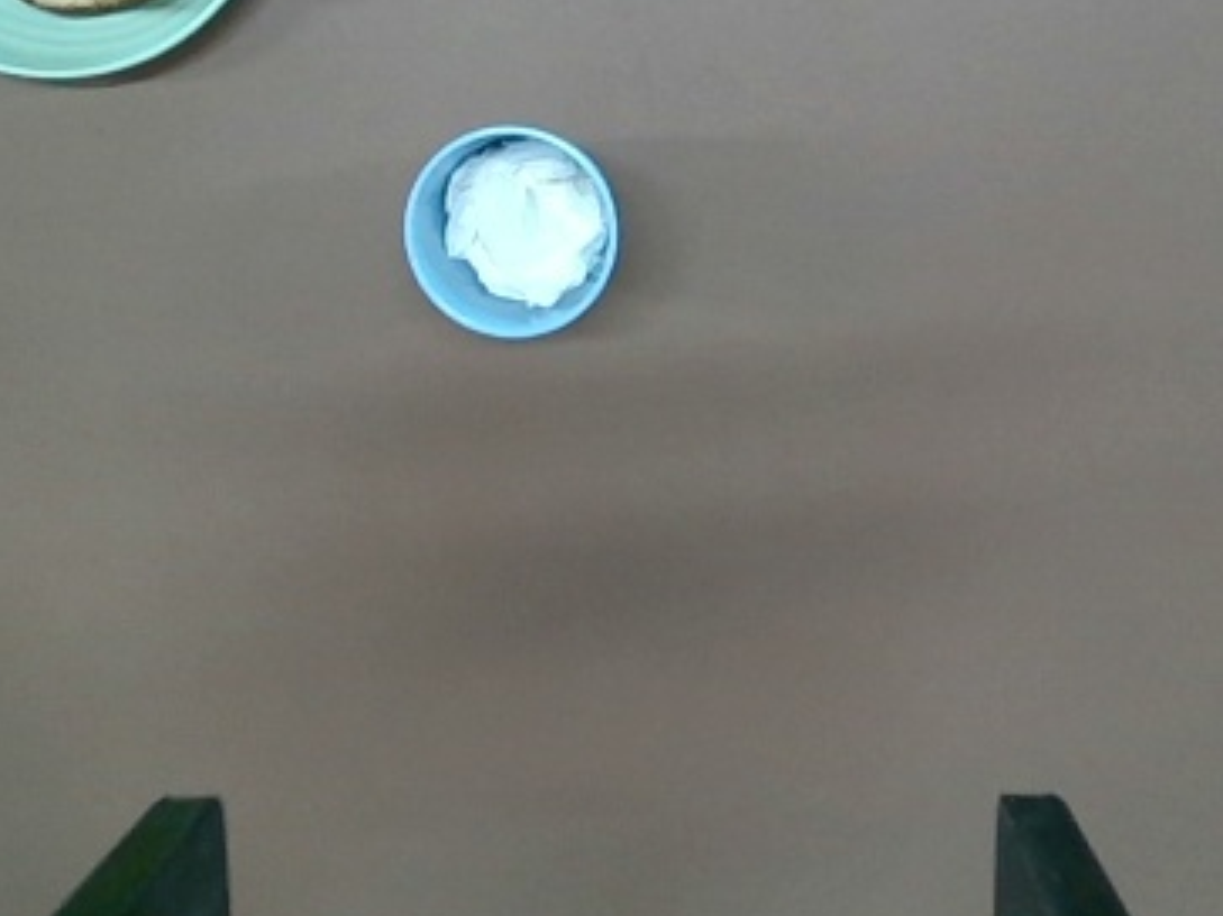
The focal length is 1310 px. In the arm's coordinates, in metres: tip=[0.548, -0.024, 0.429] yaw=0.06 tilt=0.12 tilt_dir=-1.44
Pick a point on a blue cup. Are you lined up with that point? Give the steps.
Blue cup: pixel (453, 284)
Where the gripper would land: (666, 267)
Gap right in the image ≈ -0.083 m
Gap up in the image ≈ 0.007 m
Image right, in the arm's axes = (cos(yaw), sin(yaw)) = (cos(0.06), sin(0.06)) = (0.998, 0.060)
Image up, in the arm's axes = (-sin(yaw), cos(yaw)) = (-0.060, 0.998)
Move = gap right · image right + gap up · image up = -0.083 · (0.998, 0.060) + 0.007 · (-0.060, 0.998) = (-0.083, 0.002) m
New position = tip + move = (0.548, -0.024) + (-0.083, 0.002) = (0.465, -0.022) m
Distance to move = √((-0.083)² + 0.002²) = 0.083 m
Lined up (within 0.02 m)? 0.083 ≥ 0.02, so no
